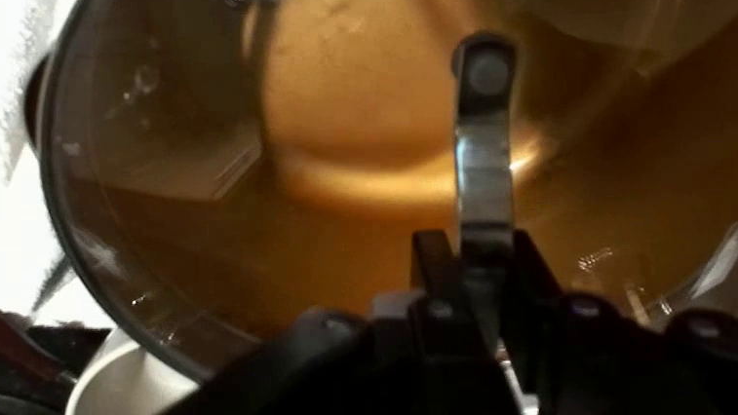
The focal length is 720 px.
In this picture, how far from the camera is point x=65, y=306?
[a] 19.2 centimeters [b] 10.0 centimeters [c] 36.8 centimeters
c
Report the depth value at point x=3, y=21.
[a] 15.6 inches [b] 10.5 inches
b
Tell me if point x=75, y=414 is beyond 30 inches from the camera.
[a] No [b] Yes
a
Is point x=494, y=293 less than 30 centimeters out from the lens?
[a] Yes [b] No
a
